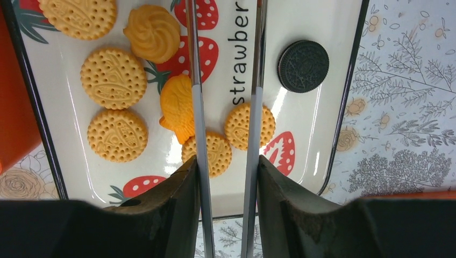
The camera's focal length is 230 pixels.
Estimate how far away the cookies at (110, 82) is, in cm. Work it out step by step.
Physical size ≈ 4.7 cm
Opposite edges: (98, 104), (128, 52)
Size in the image = √((128 − 98)² + (104 − 52)²) = 60 px
Distance from the camera = focal length × physical size ÷ size in the image = 230 × 4.7 ÷ 60 = 18.0 cm
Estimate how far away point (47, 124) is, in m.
0.185
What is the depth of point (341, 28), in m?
0.207
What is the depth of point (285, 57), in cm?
19.9
